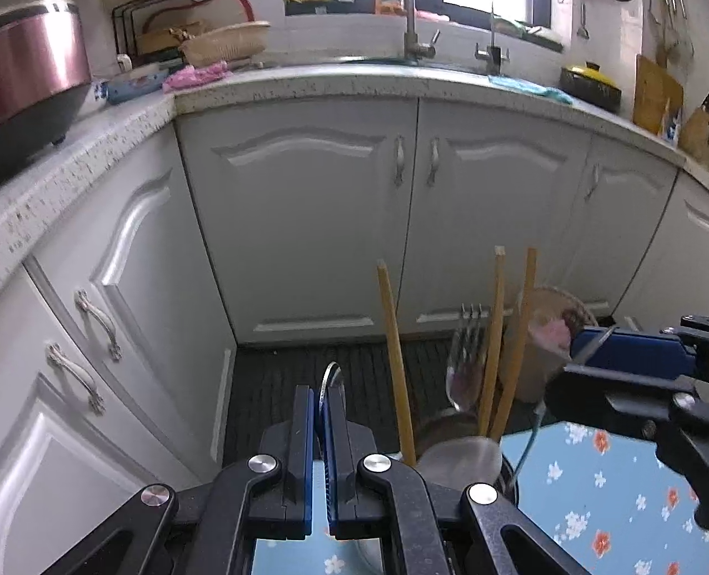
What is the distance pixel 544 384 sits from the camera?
783 mm

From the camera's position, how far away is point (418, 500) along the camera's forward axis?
6.4 cm

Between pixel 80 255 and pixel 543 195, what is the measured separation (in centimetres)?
89.6

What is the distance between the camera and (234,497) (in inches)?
2.40

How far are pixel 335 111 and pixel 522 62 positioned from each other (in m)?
0.903

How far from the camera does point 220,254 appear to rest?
0.743m

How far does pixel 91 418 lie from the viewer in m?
0.259

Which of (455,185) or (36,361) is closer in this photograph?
(36,361)

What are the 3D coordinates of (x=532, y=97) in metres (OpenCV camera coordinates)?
(0.364, -0.384, 0.544)

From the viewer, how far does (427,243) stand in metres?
0.795

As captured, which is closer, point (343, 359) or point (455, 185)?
point (455, 185)

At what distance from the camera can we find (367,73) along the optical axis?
0.508 m

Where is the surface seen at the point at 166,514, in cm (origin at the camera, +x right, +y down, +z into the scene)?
(-3.9, 4.7, 5.2)

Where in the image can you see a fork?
[468,337]

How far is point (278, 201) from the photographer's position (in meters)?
0.676

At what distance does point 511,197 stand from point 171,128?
0.728 m

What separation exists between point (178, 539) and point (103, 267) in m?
0.375

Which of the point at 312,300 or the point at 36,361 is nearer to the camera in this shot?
the point at 36,361
